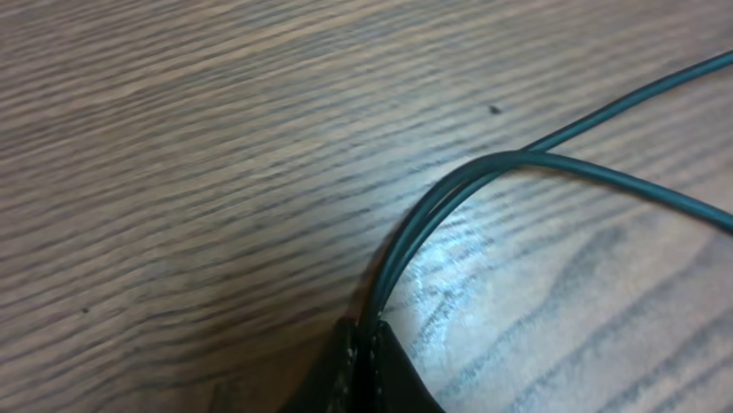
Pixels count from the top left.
which is nearer, pixel (337,372) or pixel (656,152)
pixel (337,372)
Q: distance between pixel (467,367) and pixel (406,225)? Give it in centimetres. A rough figure will do.
4 cm
What's the length of the vector from pixel (654,342) to pixel (682,231)? Give it in centimetres. A rough figure will do.
3 cm
Distance of pixel (406,225) from the lens? Give it in centimetres. A rough figure will do.
11 cm
